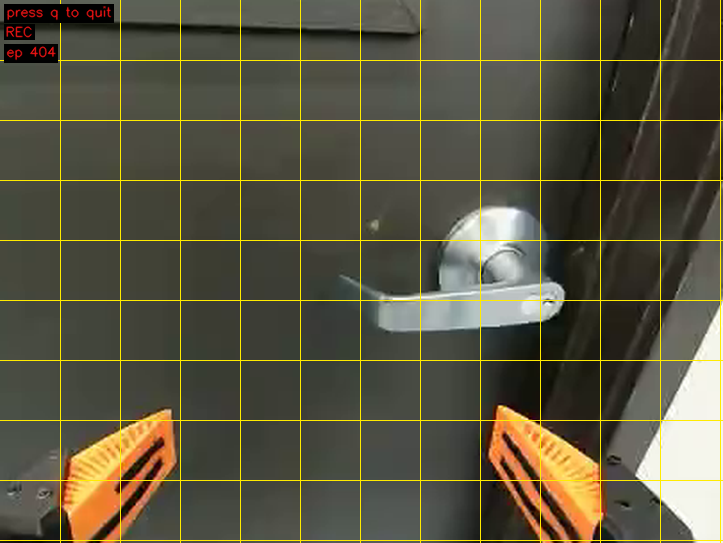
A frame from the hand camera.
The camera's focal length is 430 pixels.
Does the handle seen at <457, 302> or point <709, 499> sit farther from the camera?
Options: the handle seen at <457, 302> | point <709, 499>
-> point <709, 499>
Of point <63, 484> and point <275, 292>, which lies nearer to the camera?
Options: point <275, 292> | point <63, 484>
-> point <63, 484>
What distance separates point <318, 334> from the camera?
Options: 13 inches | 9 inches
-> 13 inches
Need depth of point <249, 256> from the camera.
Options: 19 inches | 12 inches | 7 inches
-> 12 inches
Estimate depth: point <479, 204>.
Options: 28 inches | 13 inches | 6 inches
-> 13 inches
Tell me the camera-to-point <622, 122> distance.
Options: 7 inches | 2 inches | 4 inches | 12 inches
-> 12 inches
